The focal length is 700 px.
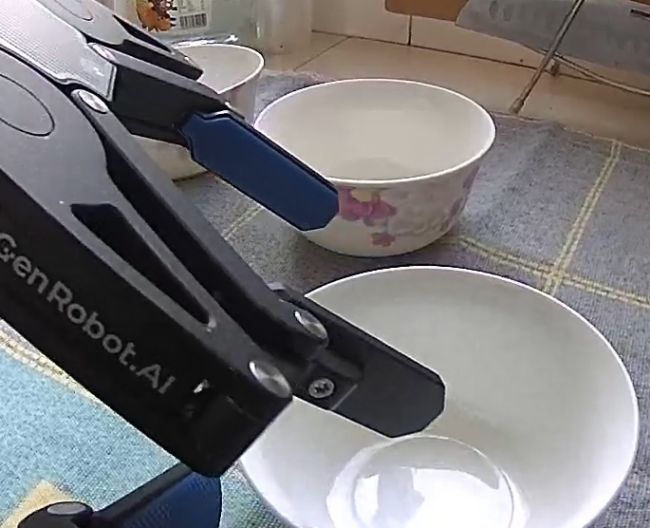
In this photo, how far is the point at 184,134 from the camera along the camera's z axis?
0.214 metres

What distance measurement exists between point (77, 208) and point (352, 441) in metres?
0.135

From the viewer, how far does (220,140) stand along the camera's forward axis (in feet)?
0.715

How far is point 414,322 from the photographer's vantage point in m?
0.217

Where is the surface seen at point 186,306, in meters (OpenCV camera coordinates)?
(-0.020, 0.006, 0.102)

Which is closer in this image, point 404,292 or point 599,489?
point 599,489

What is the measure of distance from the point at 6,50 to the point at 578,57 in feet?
1.331

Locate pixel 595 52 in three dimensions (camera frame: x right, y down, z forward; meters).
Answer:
(0.176, -0.145, 0.434)

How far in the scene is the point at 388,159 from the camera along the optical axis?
1.217ft

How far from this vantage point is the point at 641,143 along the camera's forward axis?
432 mm

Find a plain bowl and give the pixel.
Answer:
[446, 443]

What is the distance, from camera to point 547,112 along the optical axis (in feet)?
1.540

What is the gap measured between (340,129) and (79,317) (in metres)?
0.289

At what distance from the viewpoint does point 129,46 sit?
0.656 feet

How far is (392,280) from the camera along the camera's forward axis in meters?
0.214

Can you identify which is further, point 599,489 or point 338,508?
point 338,508

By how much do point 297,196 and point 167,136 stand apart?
1.87 inches

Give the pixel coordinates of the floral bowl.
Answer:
(379, 167)
